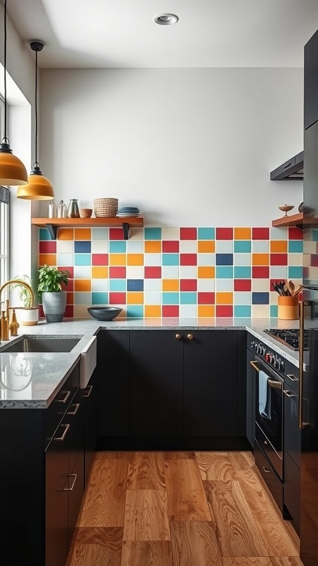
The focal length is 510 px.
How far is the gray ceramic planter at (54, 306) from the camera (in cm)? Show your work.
Edges: (53, 292), (53, 323)
True size ≈ 22.2 cm
Size in pixels = 323 − 292 = 31 px
Depth = focal length × true size / size in pixels = 510 × 22.2 / 31 = 365.2 cm
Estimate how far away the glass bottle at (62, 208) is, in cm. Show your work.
Edges: (62, 200), (61, 218)
True size ≈ 13.2 cm
Size in pixels = √((62 − 61)² + (218 − 200)²) = 18 px
Depth = focal length × true size / size in pixels = 510 × 13.2 / 18 = 374.0 cm
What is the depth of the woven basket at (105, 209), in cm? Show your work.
Edges: (93, 207), (118, 207)
True size ≈ 18.0 cm
Size in pixels = 118 − 93 = 25 px
Depth = focal length × true size / size in pixels = 510 × 18.0 / 25 = 367.2 cm
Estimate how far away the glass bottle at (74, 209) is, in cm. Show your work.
Edges: (73, 198), (73, 218)
True size ≈ 14.2 cm
Size in pixels = 218 − 198 = 20 px
Depth = focal length × true size / size in pixels = 510 × 14.2 / 20 = 362.1 cm
